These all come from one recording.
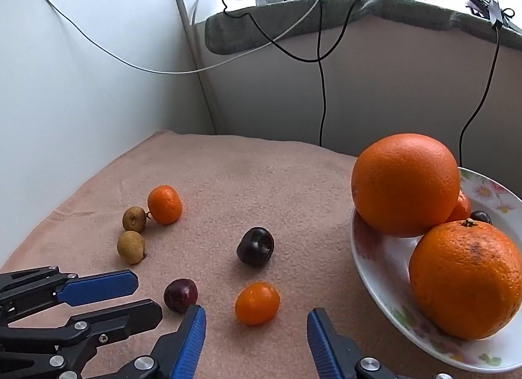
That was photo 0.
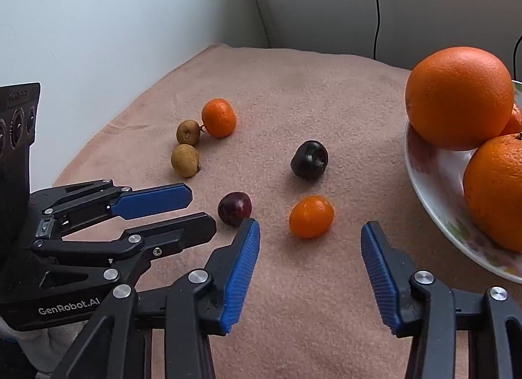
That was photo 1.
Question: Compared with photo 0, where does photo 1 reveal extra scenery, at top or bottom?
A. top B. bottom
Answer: B. bottom

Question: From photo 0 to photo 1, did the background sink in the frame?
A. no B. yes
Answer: A. no

